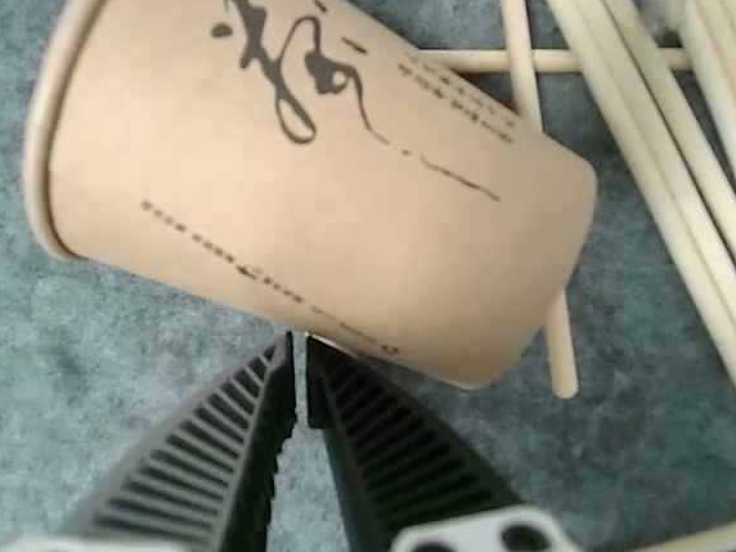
Query: How far is the surface at (717, 139) from where the picture was taken?
A: 60.6 centimetres
B: 29.1 centimetres
C: 6.7 centimetres
D: 14.0 centimetres
Result: D
Query: Quick one: depth of the surface at (444, 315)?
A: 10.1 centimetres
B: 2.6 centimetres
C: 5.1 centimetres
D: 1.3 centimetres
Result: A
Query: distance camera the surface at (340, 196)
A: 9.4 centimetres
B: 14.6 centimetres
Result: A
